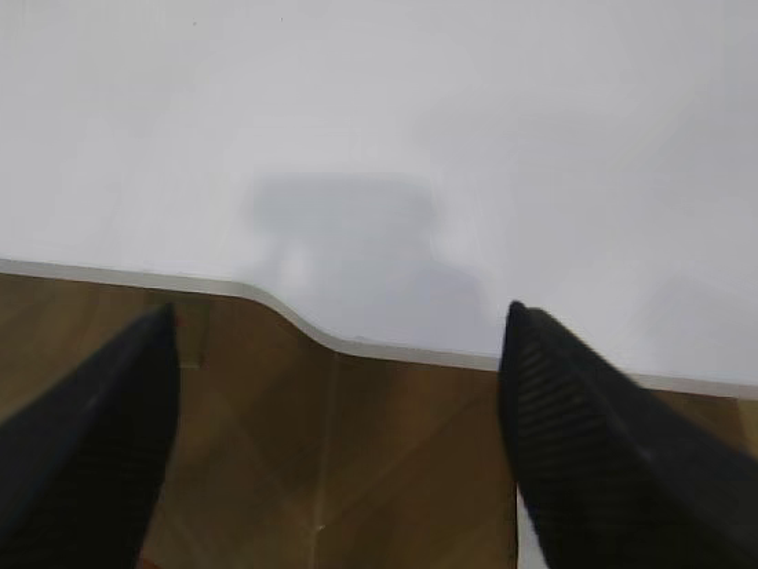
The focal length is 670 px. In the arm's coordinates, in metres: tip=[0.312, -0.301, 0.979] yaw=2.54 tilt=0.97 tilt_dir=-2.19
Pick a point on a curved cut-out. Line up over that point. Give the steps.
Curved cut-out: pixel (299, 314)
Spot straight below the gripper: (321, 509)
Error right in the image: about -0.011 m
Error up in the image: about 0.090 m
Image right, in the arm's axes = (cos(yaw), sin(yaw)) = (cos(2.54), sin(2.54)) = (-0.824, 0.566)
Image up, in the arm's axes = (-sin(yaw), cos(yaw)) = (-0.566, -0.824)
Move = error right * image right + error up * image up = -0.011 * (-0.824, 0.566) + 0.090 * (-0.566, -0.824) = (-0.042, -0.080) m
Target = tip + move = (0.312, -0.301) + (-0.042, -0.080) = (0.270, -0.381) m
Distance to move = sqrt((-0.042)^2 + (-0.080)^2) = 0.090 m
Lined up to begin with (within 0.02 m)? 0.090 >= 0.02, so no
